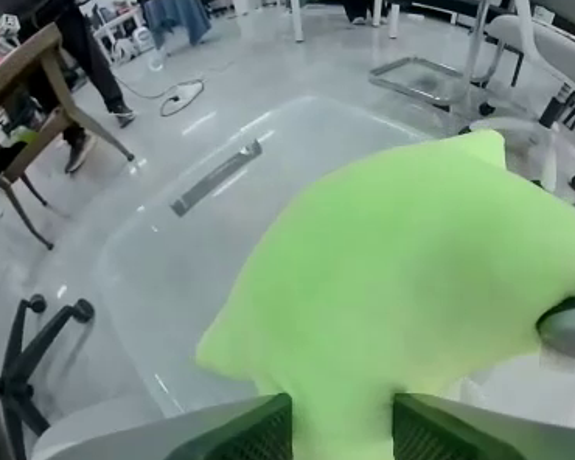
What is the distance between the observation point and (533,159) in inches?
24.12

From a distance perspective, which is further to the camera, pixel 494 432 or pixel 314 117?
pixel 314 117

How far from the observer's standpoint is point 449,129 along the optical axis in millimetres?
771

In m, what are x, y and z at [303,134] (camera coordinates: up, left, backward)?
(0.175, -0.025, -0.432)

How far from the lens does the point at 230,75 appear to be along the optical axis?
1.446m

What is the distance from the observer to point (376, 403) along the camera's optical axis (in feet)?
0.279

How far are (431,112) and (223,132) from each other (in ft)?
2.843

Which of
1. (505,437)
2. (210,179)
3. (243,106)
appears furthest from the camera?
(243,106)

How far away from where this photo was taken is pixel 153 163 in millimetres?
997

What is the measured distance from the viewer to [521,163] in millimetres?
612

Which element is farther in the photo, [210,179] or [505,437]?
[210,179]

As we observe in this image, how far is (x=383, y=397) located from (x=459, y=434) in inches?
1.73

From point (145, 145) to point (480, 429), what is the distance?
141.3 centimetres

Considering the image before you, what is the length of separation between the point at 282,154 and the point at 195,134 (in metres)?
0.795

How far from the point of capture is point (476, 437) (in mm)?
39

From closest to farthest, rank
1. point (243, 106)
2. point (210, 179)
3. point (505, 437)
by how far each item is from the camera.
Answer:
point (505, 437) → point (210, 179) → point (243, 106)

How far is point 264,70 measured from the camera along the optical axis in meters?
1.384

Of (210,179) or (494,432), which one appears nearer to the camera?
(494,432)

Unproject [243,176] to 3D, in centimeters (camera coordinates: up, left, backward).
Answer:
(9.0, 7.4, -40.7)

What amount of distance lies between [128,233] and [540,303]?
427 millimetres

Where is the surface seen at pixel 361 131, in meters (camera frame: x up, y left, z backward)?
(0.167, -0.115, -0.374)

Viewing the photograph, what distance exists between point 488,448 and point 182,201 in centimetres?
40.5

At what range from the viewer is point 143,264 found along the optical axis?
0.329m
